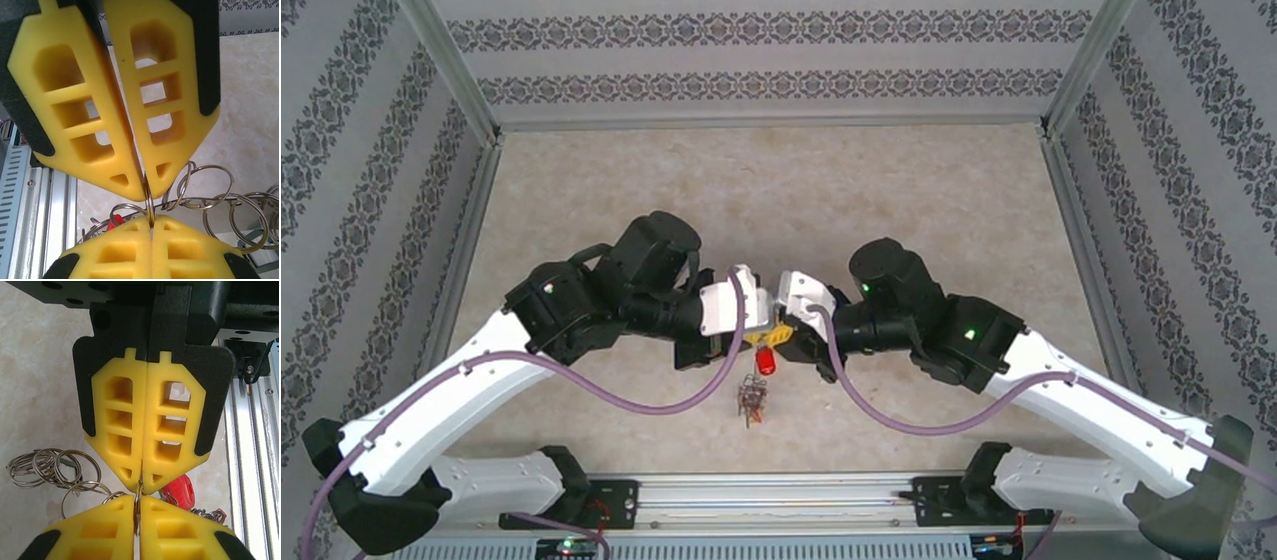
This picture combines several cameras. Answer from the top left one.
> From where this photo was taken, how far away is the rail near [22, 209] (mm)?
The camera is 369 mm from the rail near [22, 209].
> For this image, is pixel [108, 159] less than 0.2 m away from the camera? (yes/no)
yes
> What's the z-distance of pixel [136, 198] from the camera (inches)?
3.2 in.
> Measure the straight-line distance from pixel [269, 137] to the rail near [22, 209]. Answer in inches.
Close to 17.8 in.
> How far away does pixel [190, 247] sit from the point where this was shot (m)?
Maybe 0.070 m.
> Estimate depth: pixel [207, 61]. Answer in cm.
The depth is 6.0 cm.
